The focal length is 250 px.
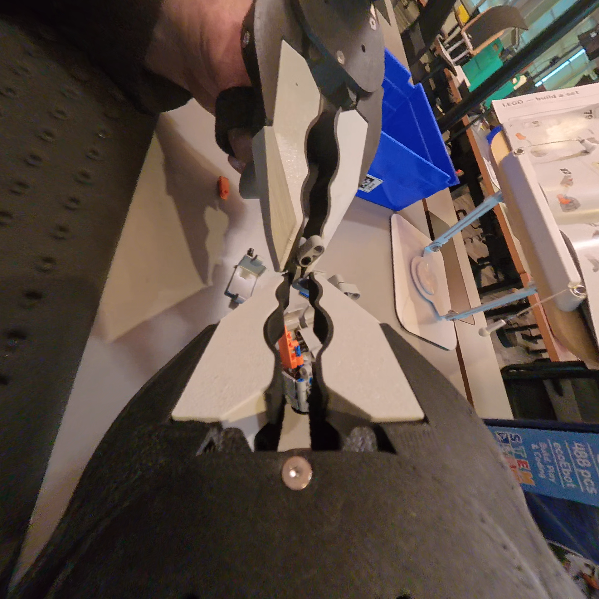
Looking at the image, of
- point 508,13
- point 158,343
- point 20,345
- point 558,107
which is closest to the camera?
point 20,345

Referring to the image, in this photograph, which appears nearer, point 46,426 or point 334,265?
point 46,426

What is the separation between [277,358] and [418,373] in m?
0.043

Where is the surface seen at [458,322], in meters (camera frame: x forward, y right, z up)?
(0.481, 0.305, -0.045)

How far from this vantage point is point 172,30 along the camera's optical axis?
162 millimetres

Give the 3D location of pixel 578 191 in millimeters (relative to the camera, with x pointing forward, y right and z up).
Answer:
(288, 320, 123)

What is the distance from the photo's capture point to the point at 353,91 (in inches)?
5.68

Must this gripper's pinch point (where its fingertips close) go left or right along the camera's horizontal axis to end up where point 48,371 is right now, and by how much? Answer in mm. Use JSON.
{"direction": "left", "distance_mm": 132}

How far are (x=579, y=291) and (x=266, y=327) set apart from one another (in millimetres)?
332

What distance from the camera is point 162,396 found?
68 millimetres

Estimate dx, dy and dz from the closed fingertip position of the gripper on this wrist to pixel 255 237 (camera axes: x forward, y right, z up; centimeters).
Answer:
(10.9, -4.7, 5.0)

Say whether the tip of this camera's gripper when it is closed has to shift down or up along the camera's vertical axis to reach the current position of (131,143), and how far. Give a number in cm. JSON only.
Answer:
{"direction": "up", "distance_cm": 10.8}

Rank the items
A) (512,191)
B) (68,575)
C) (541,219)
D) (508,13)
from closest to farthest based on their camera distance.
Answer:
(68,575)
(541,219)
(512,191)
(508,13)

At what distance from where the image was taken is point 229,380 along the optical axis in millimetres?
72

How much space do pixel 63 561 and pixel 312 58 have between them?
0.615 ft

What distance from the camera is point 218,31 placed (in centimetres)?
14.4

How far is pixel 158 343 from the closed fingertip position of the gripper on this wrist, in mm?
115

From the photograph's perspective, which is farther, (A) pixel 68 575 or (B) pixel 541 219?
(B) pixel 541 219

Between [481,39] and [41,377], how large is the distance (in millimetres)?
3494

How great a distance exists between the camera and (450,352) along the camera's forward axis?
1.398ft

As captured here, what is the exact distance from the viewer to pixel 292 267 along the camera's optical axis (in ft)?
0.440

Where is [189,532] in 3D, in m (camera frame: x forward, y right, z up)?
(0.042, -0.018, -0.039)

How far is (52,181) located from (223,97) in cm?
12.0

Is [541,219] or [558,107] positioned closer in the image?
[541,219]

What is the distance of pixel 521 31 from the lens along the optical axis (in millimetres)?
4686

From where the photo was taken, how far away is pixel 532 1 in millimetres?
4862

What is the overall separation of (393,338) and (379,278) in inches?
11.83
